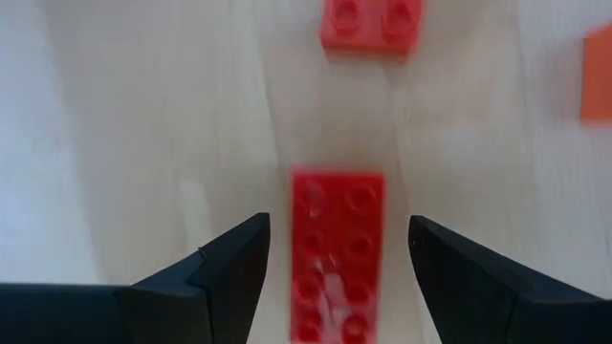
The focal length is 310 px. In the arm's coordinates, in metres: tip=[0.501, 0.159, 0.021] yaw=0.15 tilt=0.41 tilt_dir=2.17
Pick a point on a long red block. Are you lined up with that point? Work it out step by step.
Long red block: pixel (337, 253)
Going straight down, the gripper lands at: (337, 229)
Offset right in the image: about 0.000 m
Offset up in the image: about -0.006 m
Image right, in the arm's axes = (cos(yaw), sin(yaw)) = (cos(0.15), sin(0.15)) = (0.989, 0.149)
Image up, in the arm's axes = (-sin(yaw), cos(yaw)) = (-0.149, 0.989)
Move = offset right * image right + offset up * image up = 0.000 * (0.989, 0.149) + (-0.006) * (-0.149, 0.989) = (0.001, -0.006) m
Target = tip + move = (0.501, 0.159) + (0.001, -0.006) = (0.502, 0.153) m
Length of the move = sqrt(0.001^2 + (-0.006)^2) = 0.006 m
Lined up (within 0.02 m)? 0.006 < 0.02, so yes
